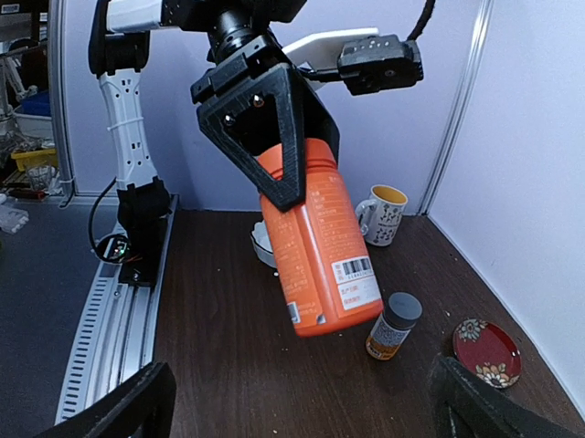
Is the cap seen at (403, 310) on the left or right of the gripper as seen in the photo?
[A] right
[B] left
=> A
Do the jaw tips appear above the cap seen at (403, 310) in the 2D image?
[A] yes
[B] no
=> B
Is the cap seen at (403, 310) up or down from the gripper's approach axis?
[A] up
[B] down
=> B
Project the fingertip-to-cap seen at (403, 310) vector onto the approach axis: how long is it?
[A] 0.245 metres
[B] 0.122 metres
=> A
